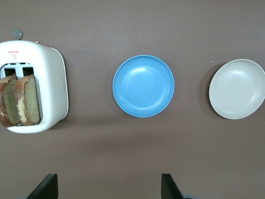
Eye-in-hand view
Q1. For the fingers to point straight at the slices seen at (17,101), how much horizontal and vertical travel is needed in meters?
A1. left 0.196 and up 0.065

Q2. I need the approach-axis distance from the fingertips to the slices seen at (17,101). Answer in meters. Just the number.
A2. 0.190

